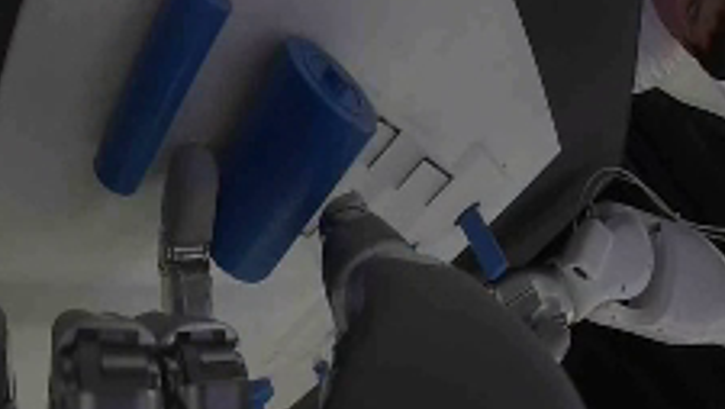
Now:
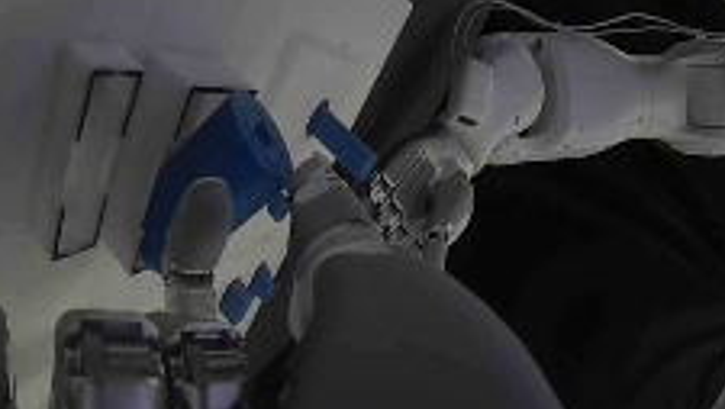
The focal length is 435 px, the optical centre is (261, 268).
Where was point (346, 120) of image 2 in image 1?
[481, 225]
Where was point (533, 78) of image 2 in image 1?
[645, 256]
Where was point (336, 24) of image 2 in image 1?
[506, 145]
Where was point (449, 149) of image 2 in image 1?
[557, 291]
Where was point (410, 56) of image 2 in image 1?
[543, 191]
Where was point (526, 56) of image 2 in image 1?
[644, 233]
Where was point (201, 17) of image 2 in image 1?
[434, 105]
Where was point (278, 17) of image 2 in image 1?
[475, 126]
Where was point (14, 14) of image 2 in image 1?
[344, 49]
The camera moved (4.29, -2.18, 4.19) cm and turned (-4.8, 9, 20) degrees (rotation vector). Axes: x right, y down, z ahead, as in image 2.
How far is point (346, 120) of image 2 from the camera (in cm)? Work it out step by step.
Same point in image 1: (481, 225)
Lens distortion: too large to triangulate
Estimated depth ≈ 31.9 cm
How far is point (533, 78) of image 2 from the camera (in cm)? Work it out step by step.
Same point in image 1: (645, 256)
Lens distortion: too large to triangulate
Estimated depth ≈ 38.2 cm
